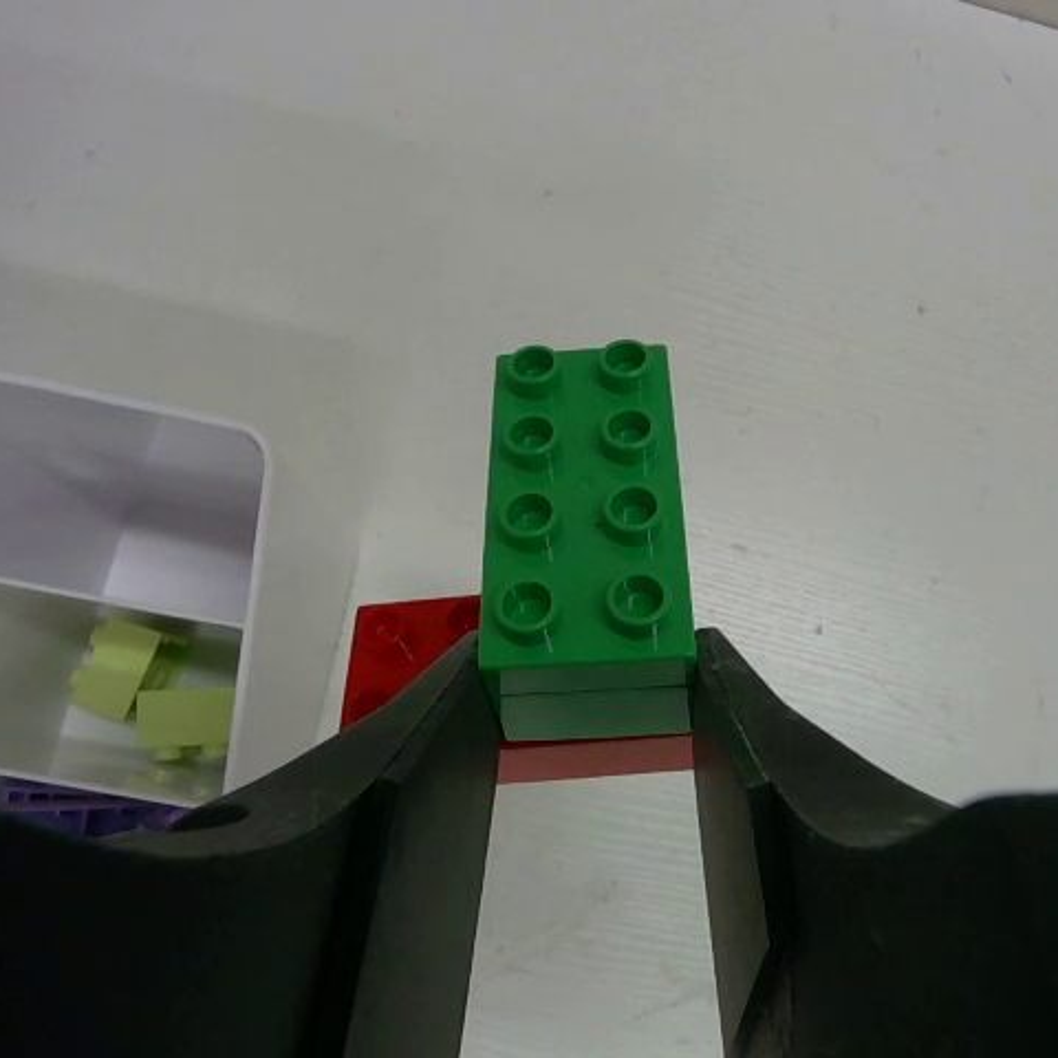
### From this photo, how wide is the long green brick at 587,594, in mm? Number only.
31

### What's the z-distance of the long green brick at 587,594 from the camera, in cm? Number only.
13.2

